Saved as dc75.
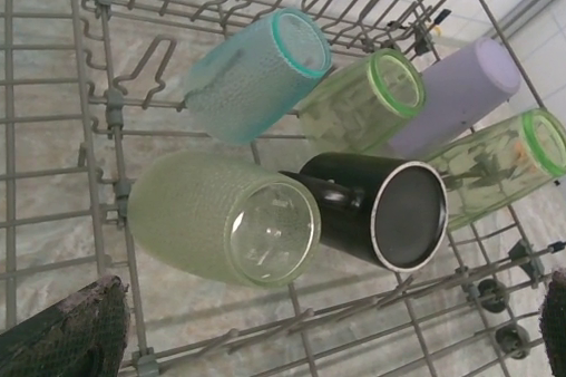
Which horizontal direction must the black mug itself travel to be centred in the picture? left
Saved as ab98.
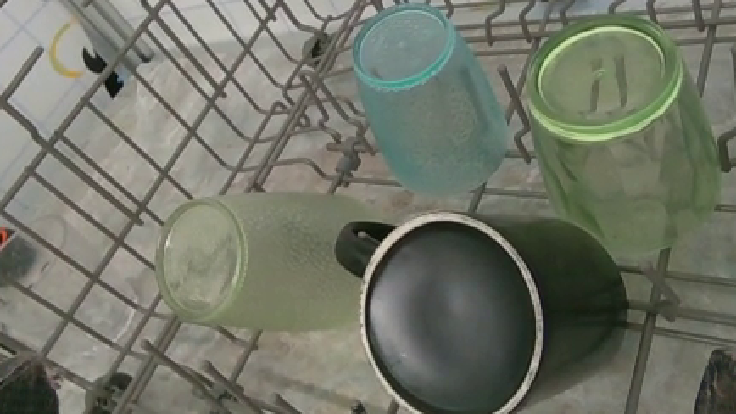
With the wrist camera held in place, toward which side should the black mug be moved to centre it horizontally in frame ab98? left
